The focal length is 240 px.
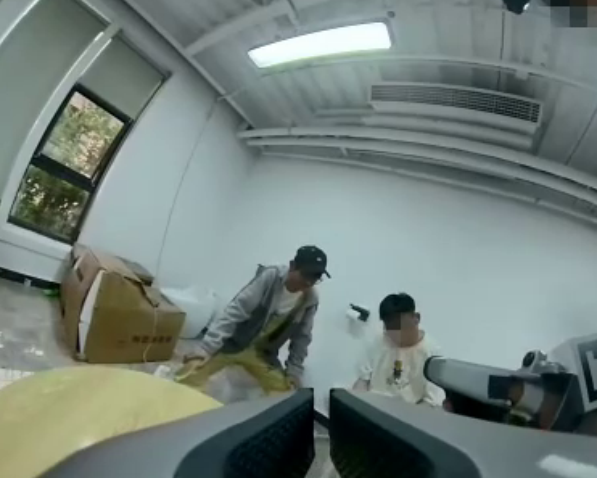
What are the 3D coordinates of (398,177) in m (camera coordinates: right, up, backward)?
(0.955, 0.614, -2.241)

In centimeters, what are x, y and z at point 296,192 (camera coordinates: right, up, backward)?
(-2.1, 53.2, -276.8)

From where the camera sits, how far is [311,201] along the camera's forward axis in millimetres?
2623

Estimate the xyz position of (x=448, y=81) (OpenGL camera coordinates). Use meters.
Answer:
(1.056, 1.201, -1.469)

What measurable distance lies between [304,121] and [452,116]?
5.259ft

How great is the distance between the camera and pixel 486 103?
1.261m

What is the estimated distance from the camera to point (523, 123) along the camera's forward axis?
1.149m

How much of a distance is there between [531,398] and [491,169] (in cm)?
198.6

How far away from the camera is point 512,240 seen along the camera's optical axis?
1.545 metres

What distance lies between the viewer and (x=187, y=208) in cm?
278.5

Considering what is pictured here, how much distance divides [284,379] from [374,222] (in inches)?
61.34

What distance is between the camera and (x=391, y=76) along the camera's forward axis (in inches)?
67.16

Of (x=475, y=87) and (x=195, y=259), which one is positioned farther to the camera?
(x=195, y=259)

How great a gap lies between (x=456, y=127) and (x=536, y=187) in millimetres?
906

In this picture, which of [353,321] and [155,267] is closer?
[353,321]

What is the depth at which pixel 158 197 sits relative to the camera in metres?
2.506

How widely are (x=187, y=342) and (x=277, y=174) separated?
2.187m

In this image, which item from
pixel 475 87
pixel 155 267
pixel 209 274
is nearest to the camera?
pixel 475 87

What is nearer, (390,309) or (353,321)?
(390,309)

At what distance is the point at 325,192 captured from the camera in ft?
8.472

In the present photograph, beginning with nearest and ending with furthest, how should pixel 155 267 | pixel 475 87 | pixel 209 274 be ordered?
pixel 475 87 → pixel 155 267 → pixel 209 274

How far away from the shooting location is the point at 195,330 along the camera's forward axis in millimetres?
2353

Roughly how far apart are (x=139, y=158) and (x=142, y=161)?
0.047m
